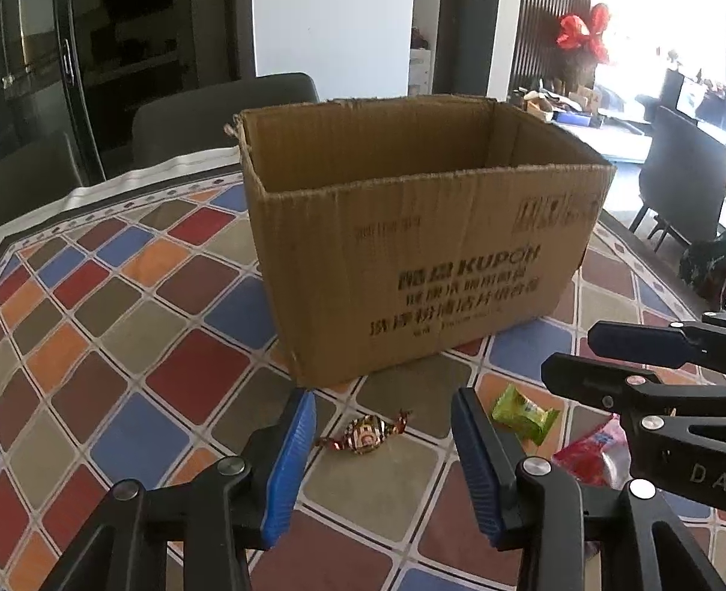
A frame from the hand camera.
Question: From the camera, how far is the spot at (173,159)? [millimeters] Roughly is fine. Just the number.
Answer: 566

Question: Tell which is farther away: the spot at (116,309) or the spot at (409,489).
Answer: spot at (116,309)

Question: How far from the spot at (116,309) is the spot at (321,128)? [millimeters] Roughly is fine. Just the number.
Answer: 260

